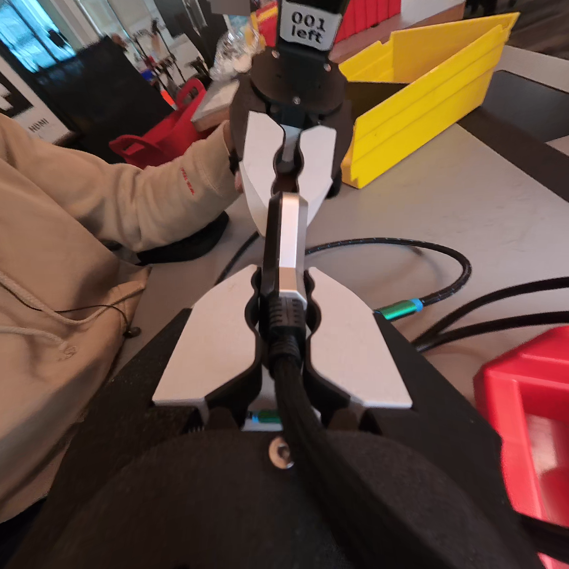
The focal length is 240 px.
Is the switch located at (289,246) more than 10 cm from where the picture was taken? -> Yes
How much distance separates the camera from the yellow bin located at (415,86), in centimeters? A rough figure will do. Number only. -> 30
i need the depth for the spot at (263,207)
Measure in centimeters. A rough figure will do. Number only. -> 16
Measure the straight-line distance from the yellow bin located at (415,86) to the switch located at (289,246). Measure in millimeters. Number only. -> 331
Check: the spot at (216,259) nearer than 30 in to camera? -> Yes
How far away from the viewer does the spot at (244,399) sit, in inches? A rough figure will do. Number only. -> 3
